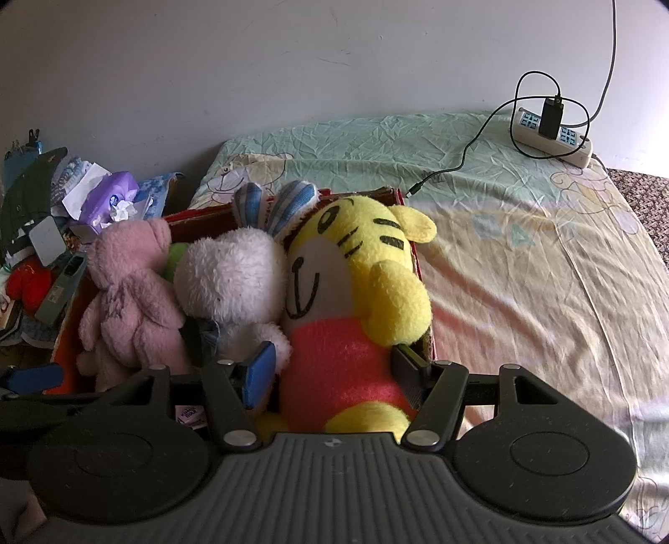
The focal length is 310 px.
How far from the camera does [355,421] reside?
12.1 cm

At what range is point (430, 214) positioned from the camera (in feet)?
1.27

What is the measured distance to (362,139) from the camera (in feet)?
1.73

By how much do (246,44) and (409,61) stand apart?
310mm

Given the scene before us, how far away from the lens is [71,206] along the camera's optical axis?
1.462ft

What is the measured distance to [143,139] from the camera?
599 mm

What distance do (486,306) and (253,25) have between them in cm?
58.6

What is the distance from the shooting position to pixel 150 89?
505 mm

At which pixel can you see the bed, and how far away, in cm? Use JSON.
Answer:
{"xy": [502, 251], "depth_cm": 33.8}

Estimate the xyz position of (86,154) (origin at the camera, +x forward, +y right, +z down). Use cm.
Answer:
(60.2, -66.6, -31.3)

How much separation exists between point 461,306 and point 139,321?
0.949ft

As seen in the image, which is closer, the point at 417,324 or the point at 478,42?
the point at 417,324

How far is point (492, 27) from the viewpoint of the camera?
0.40m

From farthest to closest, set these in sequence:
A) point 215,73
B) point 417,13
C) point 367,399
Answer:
point 215,73 > point 417,13 > point 367,399

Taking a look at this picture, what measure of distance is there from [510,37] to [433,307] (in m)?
0.56

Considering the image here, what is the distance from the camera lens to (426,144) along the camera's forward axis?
19.49 inches

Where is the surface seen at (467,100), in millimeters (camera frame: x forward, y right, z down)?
(538, 275, -352)

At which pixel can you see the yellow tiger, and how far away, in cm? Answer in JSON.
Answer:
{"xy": [356, 293], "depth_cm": 16.2}

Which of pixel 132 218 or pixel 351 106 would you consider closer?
pixel 132 218
